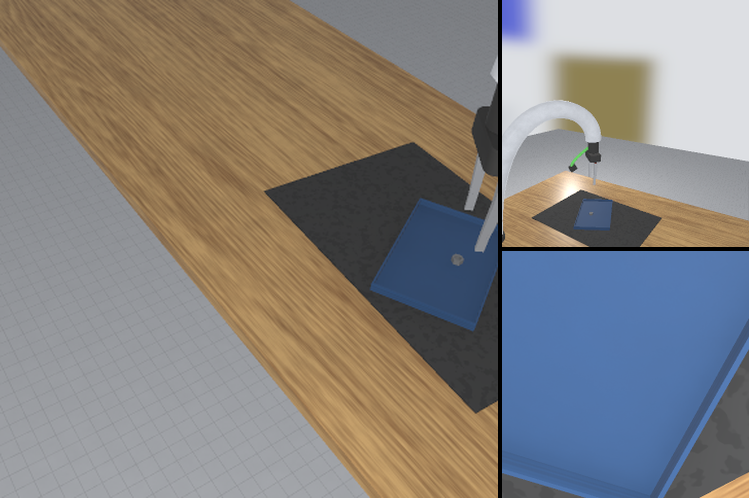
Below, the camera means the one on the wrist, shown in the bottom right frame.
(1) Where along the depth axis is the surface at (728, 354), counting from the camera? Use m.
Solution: about 0.23 m
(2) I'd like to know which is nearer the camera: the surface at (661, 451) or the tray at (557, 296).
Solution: the tray at (557, 296)
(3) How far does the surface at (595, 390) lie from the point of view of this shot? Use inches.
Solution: about 10 in
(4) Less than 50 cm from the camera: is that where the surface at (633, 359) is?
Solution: yep
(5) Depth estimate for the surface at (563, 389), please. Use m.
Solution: about 0.24 m
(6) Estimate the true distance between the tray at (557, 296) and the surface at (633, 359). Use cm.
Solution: about 4 cm
